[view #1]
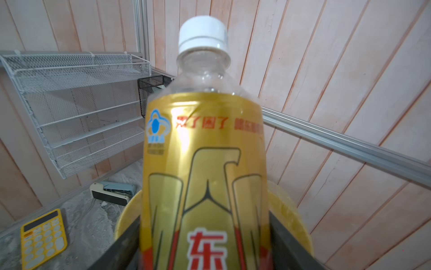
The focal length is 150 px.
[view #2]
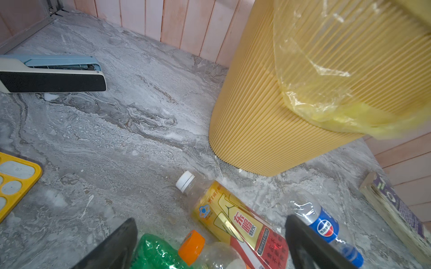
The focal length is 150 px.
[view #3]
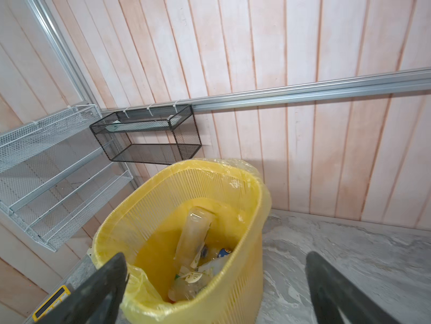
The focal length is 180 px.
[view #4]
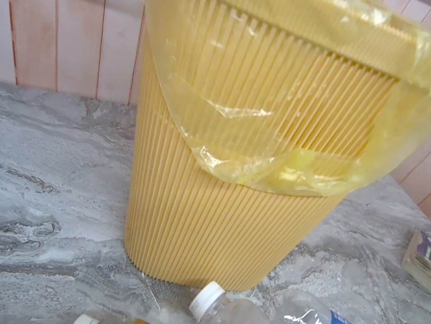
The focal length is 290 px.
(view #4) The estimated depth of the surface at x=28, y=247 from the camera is 31.2 centimetres.
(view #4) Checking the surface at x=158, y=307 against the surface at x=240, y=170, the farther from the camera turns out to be the surface at x=158, y=307.
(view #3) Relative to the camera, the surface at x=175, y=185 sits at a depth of 43.3 centimetres.
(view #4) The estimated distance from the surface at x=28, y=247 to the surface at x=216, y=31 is 29.6 centimetres.
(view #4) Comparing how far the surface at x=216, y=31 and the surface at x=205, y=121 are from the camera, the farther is the surface at x=205, y=121.
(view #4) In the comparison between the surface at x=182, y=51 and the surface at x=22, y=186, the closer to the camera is the surface at x=182, y=51.
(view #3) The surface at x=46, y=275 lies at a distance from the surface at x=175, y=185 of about 60.7 centimetres.
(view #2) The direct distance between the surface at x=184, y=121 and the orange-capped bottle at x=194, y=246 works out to 24.0 centimetres.
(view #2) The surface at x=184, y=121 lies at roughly 35.0 centimetres from the camera.
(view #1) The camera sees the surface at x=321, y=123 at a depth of 37.9 centimetres.
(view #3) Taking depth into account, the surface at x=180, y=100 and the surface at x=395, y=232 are 68.8 centimetres apart.
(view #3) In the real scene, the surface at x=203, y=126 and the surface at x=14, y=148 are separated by 51.4 centimetres, point to point.
